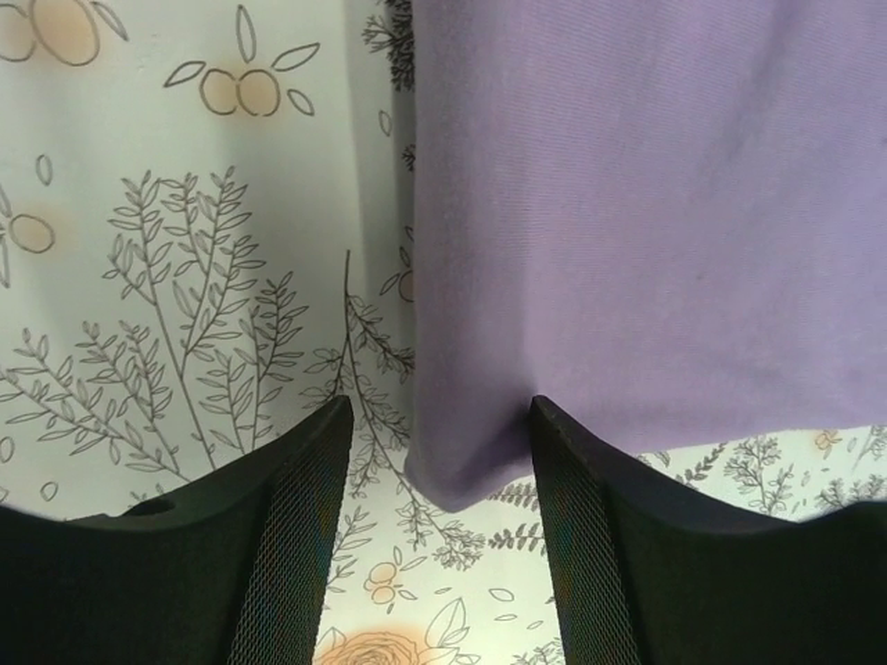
How far away does the lavender cloth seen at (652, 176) sit from the point where this was shot in inches?
=> 5.6 inches
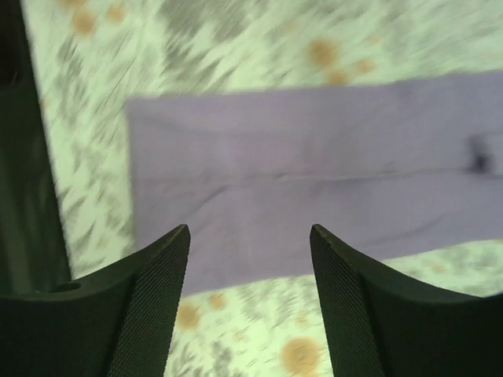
How far away does the lavender cloth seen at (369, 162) sit from the point where this was shot in inches?
=> 14.9 inches
